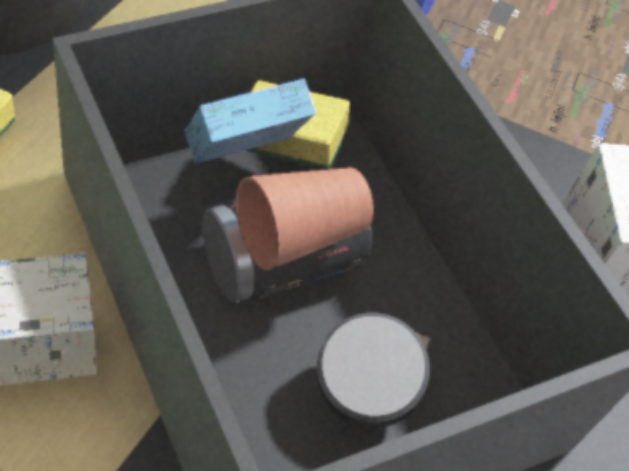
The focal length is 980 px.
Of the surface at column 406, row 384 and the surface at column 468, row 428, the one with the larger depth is the surface at column 406, row 384.
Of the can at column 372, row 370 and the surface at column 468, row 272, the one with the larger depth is the surface at column 468, row 272.
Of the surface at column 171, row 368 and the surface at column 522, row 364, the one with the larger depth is the surface at column 522, row 364.
